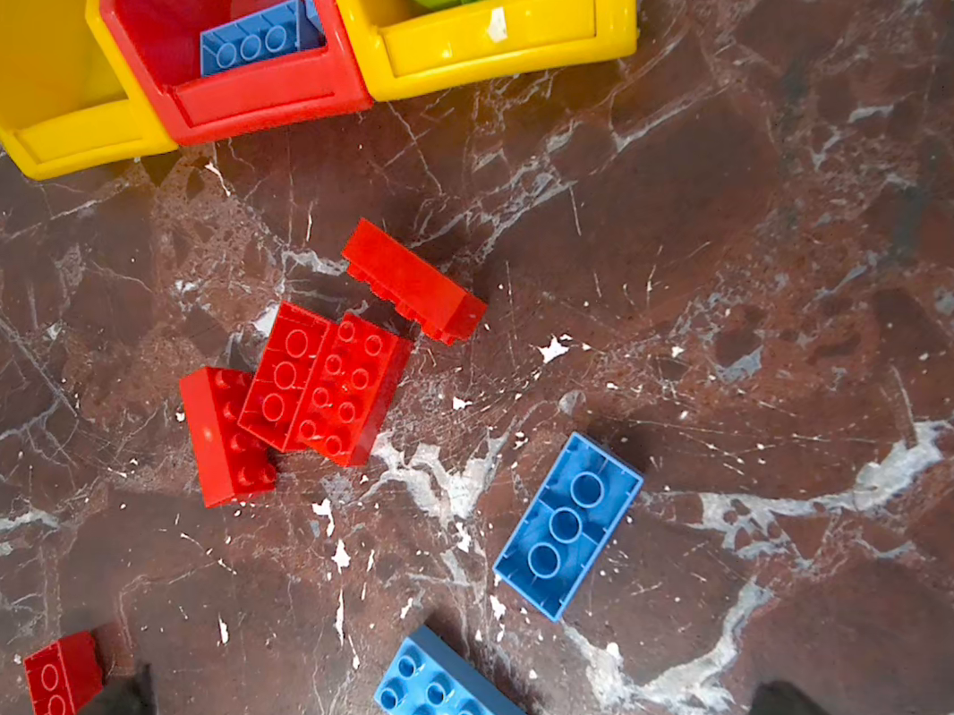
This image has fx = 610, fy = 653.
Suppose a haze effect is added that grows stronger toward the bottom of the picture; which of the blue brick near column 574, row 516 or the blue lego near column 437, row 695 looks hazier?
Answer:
The blue lego.
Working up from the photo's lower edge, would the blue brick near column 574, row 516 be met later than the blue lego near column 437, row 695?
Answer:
Yes.
